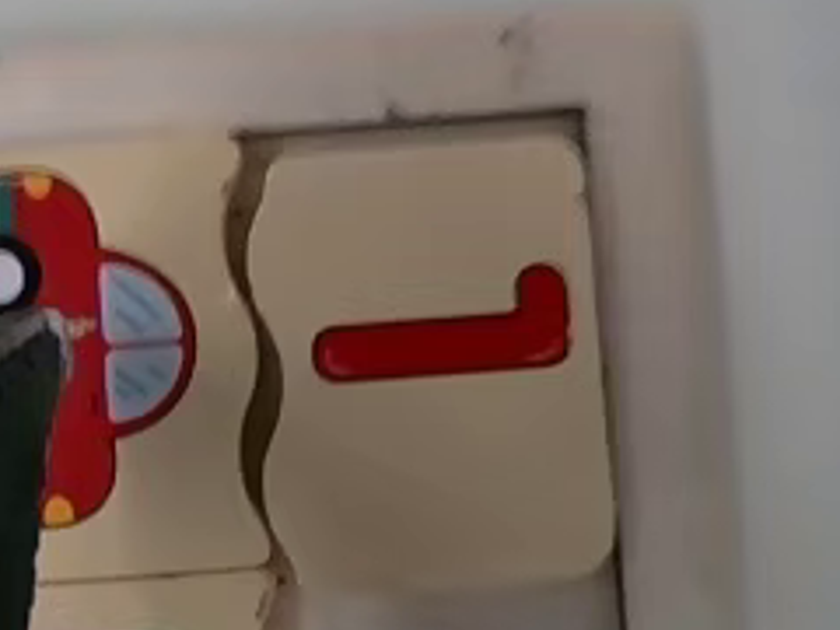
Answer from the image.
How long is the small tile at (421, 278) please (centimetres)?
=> 3.6 centimetres.
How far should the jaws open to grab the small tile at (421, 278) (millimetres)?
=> Approximately 25 millimetres.
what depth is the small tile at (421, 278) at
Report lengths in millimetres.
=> That's 110 millimetres.
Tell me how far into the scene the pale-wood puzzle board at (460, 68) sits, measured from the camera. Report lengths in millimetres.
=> Around 111 millimetres.
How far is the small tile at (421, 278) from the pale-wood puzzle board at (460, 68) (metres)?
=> 0.017 metres or so.
